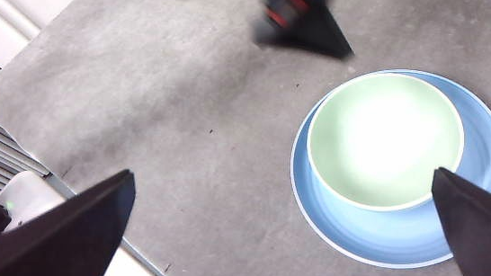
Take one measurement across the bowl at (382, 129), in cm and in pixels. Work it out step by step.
Actual size ≈ 13.7 cm
Edge pixels: (307, 142), (463, 142)
Apparent size = 463 - 307 = 156 px
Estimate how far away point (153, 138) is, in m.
0.525
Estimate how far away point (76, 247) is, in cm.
9.4
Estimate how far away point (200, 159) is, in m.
0.483
